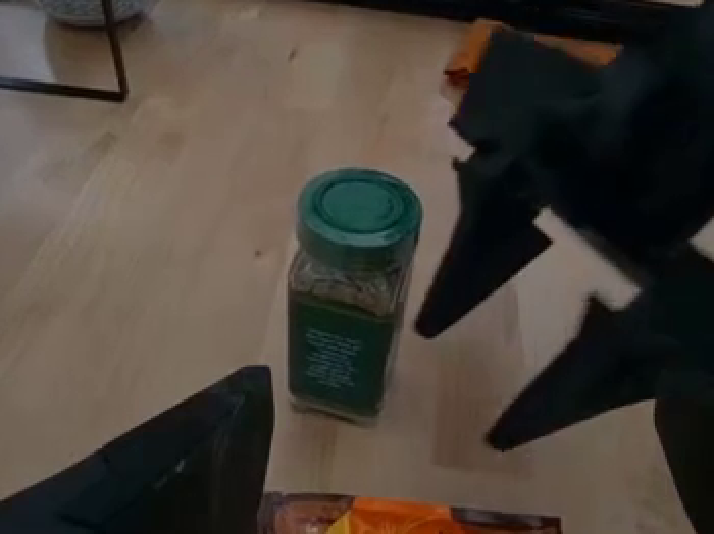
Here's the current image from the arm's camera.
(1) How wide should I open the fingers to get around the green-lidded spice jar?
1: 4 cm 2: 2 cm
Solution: 1
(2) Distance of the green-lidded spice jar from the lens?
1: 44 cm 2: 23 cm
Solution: 2
